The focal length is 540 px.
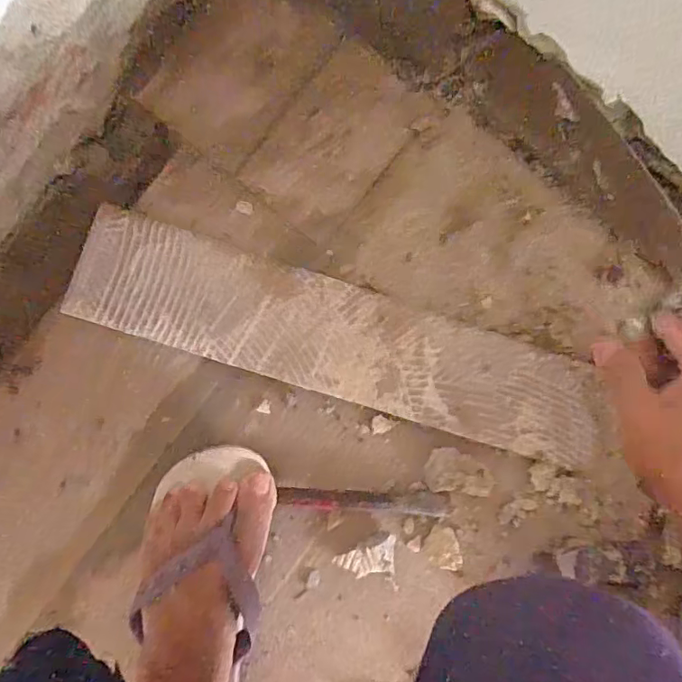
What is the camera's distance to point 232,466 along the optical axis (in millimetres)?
422

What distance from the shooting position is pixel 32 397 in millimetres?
447

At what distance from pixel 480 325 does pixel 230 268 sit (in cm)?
22.2

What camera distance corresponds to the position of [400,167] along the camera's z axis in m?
0.468

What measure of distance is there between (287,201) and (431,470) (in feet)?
0.869

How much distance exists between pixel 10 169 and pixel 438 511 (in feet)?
1.428

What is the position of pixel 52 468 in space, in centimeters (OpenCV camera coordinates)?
(-24.4, 10.8, 45.3)

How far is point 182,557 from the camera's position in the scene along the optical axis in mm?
412

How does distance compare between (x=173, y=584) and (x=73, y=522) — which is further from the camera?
(x=73, y=522)

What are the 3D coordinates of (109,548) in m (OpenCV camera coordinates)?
(-0.196, 0.176, 0.455)

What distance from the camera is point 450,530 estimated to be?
0.467 m

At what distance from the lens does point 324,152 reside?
1.522 feet

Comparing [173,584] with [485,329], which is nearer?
[173,584]

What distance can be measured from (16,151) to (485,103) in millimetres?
372

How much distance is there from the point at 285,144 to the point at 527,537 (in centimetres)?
40.9

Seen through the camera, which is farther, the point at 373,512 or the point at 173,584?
the point at 373,512

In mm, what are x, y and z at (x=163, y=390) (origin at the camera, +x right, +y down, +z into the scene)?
(-152, 42, 458)

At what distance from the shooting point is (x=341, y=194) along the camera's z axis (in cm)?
46.5

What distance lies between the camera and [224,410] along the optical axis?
0.459 meters

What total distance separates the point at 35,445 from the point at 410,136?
41.3 centimetres

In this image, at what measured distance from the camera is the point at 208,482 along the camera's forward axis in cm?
42.0
